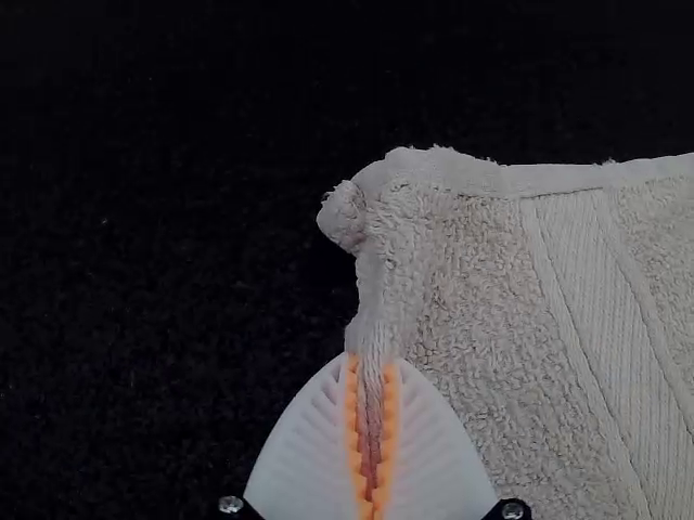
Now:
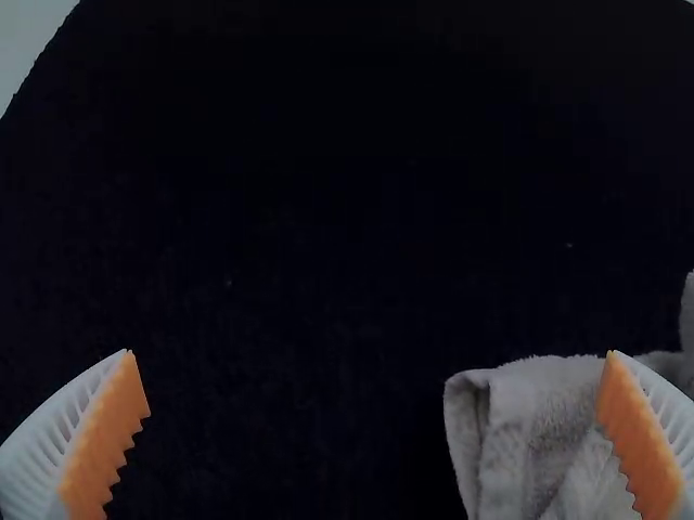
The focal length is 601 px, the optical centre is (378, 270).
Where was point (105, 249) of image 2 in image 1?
out of view
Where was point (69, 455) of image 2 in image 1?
on the gripper
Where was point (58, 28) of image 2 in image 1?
out of view
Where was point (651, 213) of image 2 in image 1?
out of view
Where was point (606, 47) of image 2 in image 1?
out of view
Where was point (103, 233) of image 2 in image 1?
out of view
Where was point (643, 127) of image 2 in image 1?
out of view
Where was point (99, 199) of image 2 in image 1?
out of view
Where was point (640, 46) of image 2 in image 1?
out of view
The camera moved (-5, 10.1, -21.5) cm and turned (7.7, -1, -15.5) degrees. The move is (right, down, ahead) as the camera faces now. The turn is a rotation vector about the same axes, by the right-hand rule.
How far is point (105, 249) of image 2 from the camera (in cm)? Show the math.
Same point in image 1: out of view, so can't triangulate
Depth by eye ~ 23.4 cm
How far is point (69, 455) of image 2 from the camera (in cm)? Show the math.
Same point in image 1: it moves with the camera, so can't triangulate
Depth by eye ~ 8.0 cm
